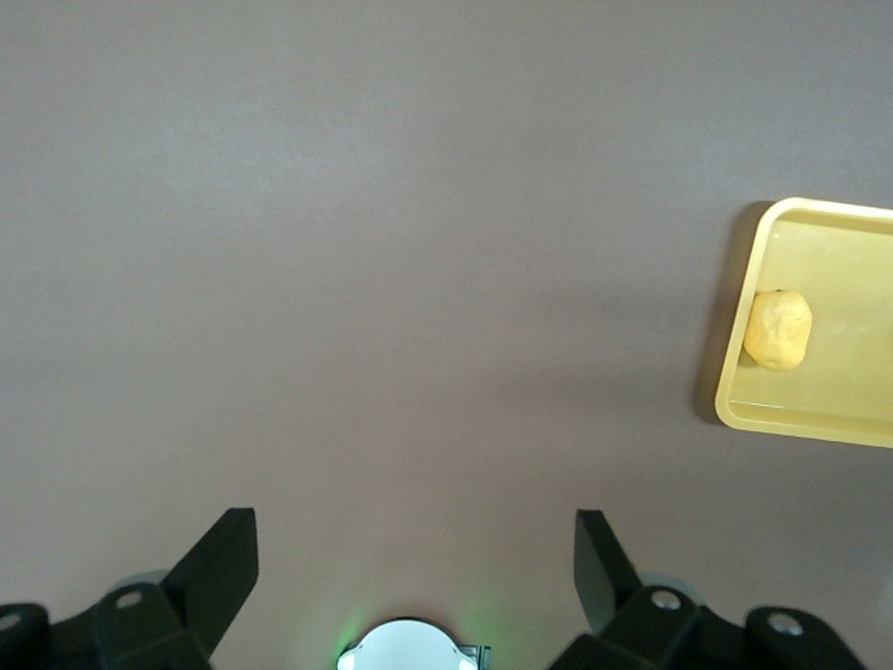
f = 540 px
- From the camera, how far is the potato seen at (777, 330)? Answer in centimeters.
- 58.0cm or so.
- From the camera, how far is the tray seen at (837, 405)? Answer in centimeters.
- 63.0cm or so.
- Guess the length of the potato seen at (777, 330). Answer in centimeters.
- It comes to about 8.8cm.
